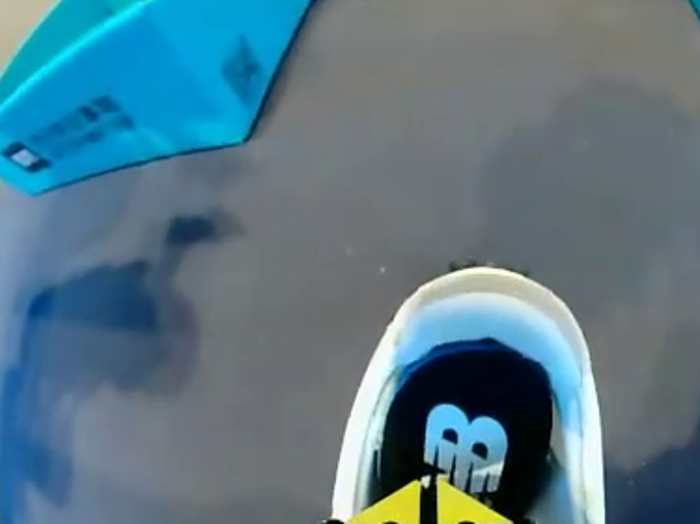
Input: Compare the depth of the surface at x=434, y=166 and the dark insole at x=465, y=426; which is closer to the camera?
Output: dark insole at x=465, y=426
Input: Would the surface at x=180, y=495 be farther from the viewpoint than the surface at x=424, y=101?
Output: No
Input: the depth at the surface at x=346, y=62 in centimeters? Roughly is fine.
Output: 29
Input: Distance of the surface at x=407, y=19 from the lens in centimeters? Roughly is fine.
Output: 29
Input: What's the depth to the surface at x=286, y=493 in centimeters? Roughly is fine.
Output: 19
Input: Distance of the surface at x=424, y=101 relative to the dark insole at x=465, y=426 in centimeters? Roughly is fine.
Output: 22
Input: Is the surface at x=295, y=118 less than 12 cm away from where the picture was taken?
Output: No
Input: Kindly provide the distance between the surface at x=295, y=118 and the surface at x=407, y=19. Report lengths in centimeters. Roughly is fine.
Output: 13
